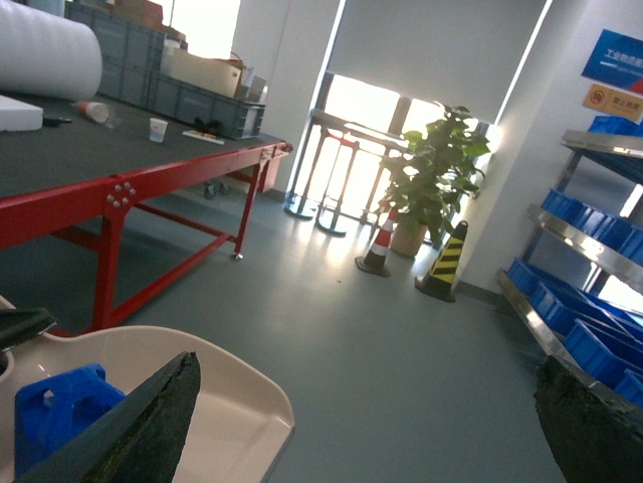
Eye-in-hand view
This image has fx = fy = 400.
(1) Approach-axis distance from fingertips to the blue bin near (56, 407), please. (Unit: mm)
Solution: 67
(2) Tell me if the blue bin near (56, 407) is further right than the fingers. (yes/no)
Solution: No.
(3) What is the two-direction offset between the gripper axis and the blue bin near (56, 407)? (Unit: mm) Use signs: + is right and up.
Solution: [-159, -113]
